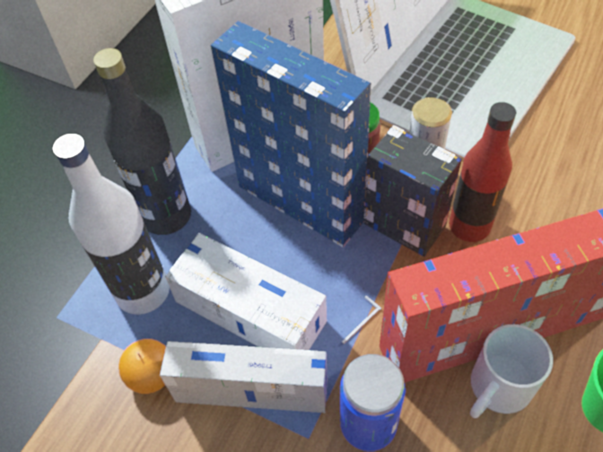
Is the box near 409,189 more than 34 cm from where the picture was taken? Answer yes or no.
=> yes
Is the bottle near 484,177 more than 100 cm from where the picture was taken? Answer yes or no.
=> no
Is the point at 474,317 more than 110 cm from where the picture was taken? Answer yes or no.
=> no
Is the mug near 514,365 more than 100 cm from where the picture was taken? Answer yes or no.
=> no
